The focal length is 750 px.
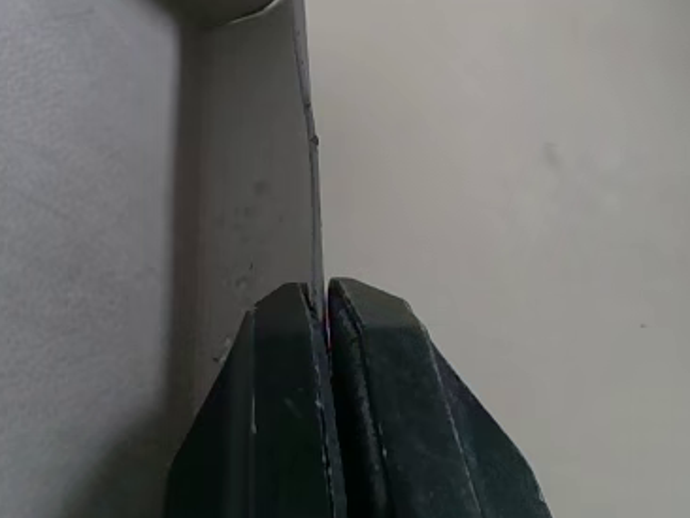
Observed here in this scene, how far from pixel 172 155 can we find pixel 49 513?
0.07 metres

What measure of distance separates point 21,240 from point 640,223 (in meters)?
0.13

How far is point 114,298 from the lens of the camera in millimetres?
102

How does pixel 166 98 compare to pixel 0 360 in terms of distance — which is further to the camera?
pixel 166 98

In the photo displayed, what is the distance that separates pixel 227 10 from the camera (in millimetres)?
159

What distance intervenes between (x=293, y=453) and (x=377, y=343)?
0.02 meters

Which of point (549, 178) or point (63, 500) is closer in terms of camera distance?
point (63, 500)

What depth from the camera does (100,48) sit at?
0.12 metres

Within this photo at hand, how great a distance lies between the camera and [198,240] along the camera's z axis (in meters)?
0.12

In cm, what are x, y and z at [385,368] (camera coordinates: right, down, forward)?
(0.4, 1.1, 7.4)

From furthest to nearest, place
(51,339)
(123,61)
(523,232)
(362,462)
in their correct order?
(523,232) > (123,61) > (51,339) > (362,462)

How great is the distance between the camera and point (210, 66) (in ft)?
0.51

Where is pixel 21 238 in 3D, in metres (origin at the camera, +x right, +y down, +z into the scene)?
(-0.043, -0.003, 0.094)

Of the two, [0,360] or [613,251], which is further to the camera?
[613,251]

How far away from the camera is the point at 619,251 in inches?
6.43

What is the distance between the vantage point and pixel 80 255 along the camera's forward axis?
3.96 inches

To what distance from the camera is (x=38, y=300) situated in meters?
0.09

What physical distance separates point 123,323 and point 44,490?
0.03 m

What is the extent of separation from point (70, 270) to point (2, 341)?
0.052ft

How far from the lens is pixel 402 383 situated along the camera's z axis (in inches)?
2.87

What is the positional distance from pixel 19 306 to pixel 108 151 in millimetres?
35

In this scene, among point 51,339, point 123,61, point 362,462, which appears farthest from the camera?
point 123,61

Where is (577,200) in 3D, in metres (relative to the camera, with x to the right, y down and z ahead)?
(0.049, -0.013, 0.166)
